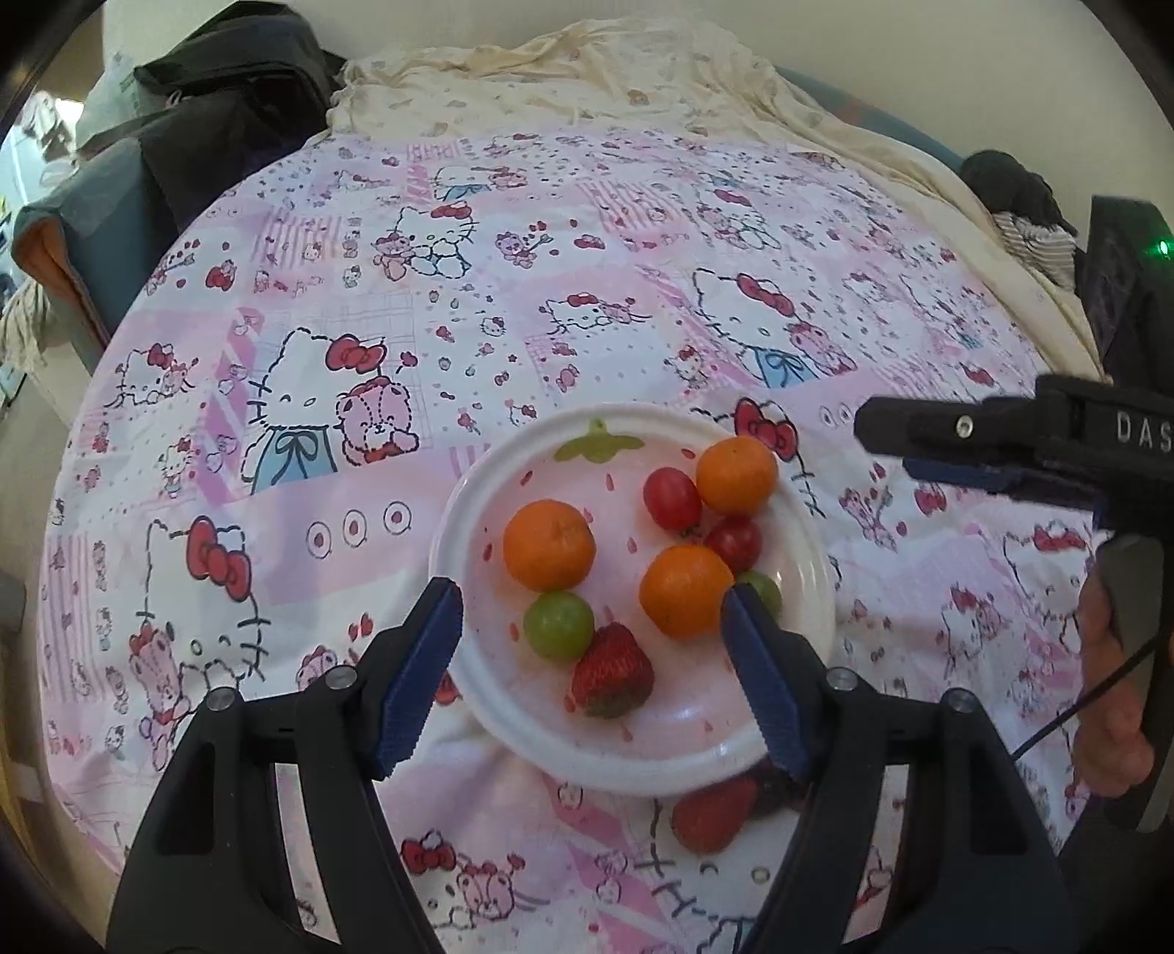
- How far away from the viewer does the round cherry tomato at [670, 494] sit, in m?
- 0.228 meters.
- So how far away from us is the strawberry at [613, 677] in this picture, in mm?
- Looks like 169 millimeters.
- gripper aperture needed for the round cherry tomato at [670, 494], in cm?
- Approximately 2.8 centimeters.
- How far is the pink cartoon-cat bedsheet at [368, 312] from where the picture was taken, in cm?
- Estimated at 28.1 centimeters.
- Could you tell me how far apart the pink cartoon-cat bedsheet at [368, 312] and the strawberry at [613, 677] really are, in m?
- My estimate is 0.281 meters.
